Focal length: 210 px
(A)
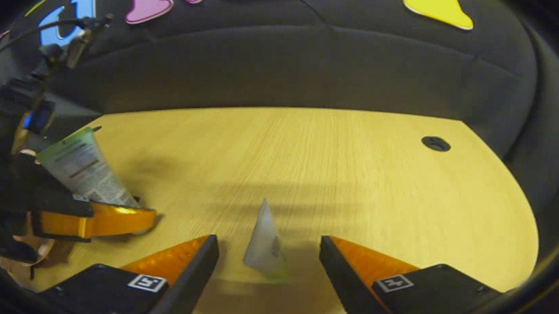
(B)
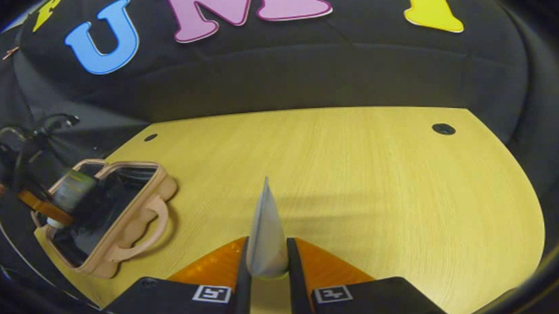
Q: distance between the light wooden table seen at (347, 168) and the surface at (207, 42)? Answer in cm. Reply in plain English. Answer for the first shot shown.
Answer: The distance of the light wooden table seen at (347, 168) from the surface at (207, 42) is about 39.6 centimeters.
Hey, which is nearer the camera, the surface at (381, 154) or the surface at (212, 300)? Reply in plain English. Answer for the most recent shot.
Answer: In the comparison between the surface at (381, 154) and the surface at (212, 300), the closer to the camera is the surface at (212, 300).
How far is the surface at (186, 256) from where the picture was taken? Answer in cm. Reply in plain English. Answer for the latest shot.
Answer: Looking through the camera, the surface at (186, 256) is about 23.5 centimeters away.
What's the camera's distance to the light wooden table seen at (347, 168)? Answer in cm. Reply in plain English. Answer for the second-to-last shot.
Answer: The distance from the camera to the light wooden table seen at (347, 168) is 25.9 centimeters.
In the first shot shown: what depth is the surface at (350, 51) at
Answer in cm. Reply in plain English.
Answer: Measured from the camera, the surface at (350, 51) is 33.6 centimeters away.
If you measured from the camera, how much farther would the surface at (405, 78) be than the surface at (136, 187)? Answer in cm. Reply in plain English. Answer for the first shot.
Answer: The depth of the surface at (405, 78) exceeds that of the surface at (136, 187) by 11.6 centimeters.
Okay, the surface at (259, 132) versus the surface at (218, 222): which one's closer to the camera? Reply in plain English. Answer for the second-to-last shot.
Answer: Looking at the surface at (259, 132) and the surface at (218, 222), the camera sits closer to the surface at (218, 222).
